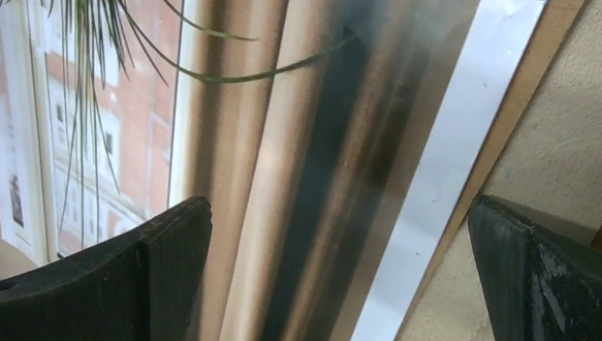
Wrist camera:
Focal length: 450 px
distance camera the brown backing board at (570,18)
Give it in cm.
approximately 11.0 cm
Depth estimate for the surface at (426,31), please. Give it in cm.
approximately 13.5 cm
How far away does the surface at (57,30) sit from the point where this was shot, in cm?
approximately 24.3 cm
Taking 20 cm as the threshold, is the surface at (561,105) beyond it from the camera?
no
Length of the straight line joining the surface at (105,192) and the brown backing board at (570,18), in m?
approximately 0.250 m
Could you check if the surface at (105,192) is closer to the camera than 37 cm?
yes
